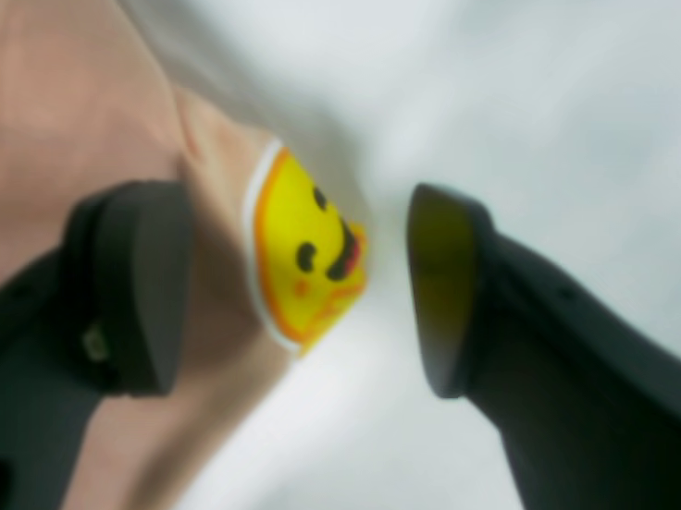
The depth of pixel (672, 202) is 19.1 cm.
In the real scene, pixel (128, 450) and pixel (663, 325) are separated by 20.5 cm, point to point.
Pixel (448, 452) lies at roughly 19.3 cm from the camera.
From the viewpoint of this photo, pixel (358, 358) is 19.8 cm away.
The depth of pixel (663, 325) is 18.9 cm.
